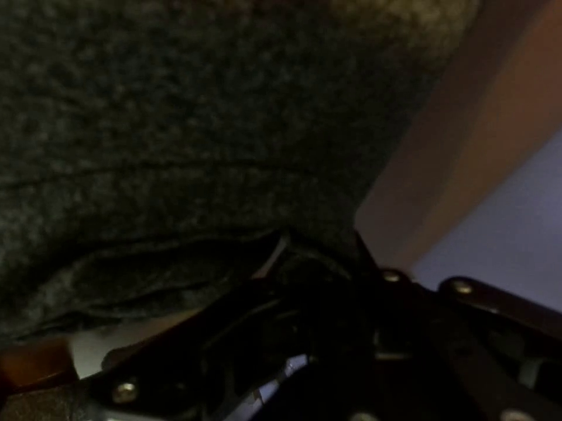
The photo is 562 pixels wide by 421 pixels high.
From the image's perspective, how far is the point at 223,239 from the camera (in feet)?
0.385

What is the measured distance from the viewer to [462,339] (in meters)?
0.094

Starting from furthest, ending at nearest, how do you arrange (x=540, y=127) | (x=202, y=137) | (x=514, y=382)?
(x=540, y=127), (x=202, y=137), (x=514, y=382)

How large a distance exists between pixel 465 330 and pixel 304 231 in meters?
0.049

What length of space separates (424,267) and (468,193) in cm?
10.6

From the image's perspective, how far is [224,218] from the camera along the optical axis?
113 millimetres

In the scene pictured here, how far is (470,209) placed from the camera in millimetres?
411

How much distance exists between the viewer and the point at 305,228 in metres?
0.127

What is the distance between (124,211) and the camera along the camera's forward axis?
101 millimetres

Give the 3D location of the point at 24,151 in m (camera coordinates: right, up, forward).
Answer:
(-0.052, 0.012, 0.085)

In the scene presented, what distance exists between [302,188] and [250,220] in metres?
0.018

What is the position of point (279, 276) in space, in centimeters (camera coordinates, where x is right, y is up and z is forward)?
(-0.1, -2.0, 13.2)

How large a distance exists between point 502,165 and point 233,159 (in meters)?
0.330

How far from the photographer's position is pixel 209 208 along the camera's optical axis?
110 millimetres

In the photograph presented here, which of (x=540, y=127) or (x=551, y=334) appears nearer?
(x=551, y=334)

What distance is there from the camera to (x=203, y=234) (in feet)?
0.372

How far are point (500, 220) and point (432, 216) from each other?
2.24 inches

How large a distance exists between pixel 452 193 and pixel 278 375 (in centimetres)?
32.4

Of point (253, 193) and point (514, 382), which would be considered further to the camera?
point (253, 193)

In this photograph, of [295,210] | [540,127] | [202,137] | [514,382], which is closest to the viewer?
[514,382]

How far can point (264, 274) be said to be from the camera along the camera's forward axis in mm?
135

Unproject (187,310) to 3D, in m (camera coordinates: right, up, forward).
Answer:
(-0.030, -0.032, 0.133)

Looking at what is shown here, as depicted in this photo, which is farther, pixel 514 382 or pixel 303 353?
pixel 303 353
